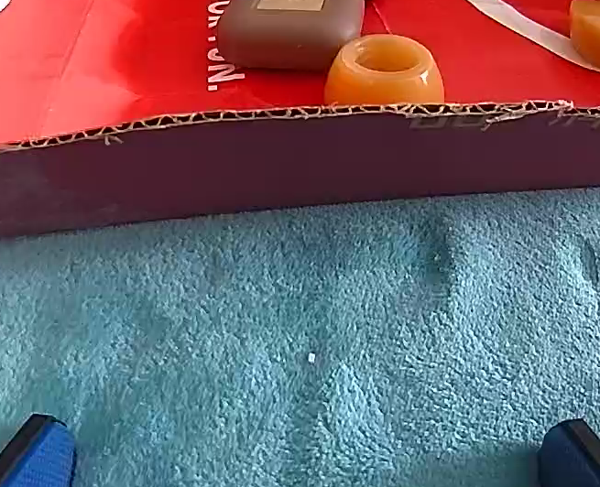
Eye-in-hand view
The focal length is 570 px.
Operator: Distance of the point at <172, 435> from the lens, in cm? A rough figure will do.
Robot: 11
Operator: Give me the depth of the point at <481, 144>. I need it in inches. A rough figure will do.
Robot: 5
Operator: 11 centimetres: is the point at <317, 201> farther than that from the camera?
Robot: yes
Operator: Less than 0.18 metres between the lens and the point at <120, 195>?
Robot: yes
